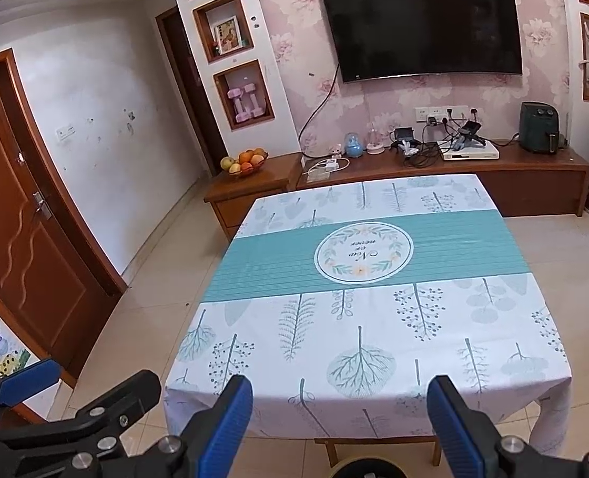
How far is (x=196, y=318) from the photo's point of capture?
628mm

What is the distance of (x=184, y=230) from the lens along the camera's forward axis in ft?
8.757

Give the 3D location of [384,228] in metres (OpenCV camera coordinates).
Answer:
(0.196, -0.025, 0.692)

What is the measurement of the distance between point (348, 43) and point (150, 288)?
6.511ft

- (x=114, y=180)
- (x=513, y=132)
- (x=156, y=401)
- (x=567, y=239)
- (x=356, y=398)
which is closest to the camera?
(x=156, y=401)

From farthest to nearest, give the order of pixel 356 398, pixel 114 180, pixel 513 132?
pixel 114 180 → pixel 513 132 → pixel 356 398

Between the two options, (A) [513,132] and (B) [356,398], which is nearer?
(B) [356,398]

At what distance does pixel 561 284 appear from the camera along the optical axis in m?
1.121

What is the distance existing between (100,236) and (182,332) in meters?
1.135

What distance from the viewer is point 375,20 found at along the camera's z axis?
1444mm

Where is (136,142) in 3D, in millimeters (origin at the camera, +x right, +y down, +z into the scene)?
(-1423, -912, 2560)

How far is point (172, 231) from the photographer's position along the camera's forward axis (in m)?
2.747

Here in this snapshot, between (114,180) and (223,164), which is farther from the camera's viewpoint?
(114,180)

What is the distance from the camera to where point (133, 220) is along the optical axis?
2.488m

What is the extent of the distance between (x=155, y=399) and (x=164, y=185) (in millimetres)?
3094

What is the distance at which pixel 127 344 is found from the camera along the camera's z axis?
1.676 m

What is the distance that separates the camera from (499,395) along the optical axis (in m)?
0.334

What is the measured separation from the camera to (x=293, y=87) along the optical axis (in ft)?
5.951

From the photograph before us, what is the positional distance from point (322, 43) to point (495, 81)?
3.427ft

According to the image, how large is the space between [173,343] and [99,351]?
25.83 inches

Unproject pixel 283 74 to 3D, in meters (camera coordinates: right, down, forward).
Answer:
(-0.094, -1.001, 1.774)

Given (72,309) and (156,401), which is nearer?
(156,401)

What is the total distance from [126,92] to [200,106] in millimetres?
954
